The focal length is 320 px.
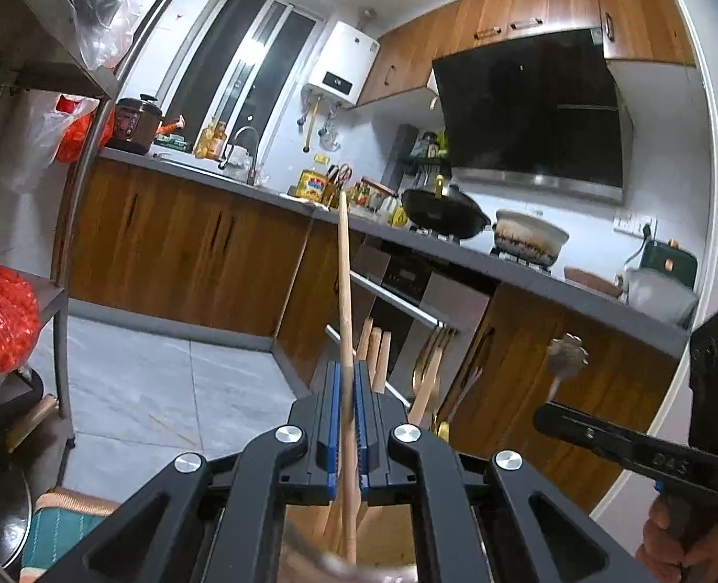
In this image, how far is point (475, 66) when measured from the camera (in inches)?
41.81

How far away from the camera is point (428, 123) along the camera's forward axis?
5.587 feet

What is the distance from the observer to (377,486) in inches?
2.60

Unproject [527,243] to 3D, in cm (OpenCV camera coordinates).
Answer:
(47.9, -13.6, 81.8)

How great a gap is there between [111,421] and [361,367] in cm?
102.7

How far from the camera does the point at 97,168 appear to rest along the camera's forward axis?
941mm

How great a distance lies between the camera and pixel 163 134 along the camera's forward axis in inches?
59.63

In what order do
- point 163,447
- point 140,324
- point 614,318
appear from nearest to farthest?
point 614,318 → point 163,447 → point 140,324

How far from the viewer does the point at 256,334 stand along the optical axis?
5.144 feet

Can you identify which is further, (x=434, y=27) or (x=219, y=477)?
(x=434, y=27)

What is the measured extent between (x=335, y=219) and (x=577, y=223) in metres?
0.973

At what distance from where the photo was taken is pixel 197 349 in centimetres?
135.6

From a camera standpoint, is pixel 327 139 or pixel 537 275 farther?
pixel 327 139

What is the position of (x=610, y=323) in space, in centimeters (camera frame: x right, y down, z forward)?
(41.5, 5.1, 40.9)

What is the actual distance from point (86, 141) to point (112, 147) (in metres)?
0.904

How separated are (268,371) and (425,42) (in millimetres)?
1907

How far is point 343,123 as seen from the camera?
6.368 feet
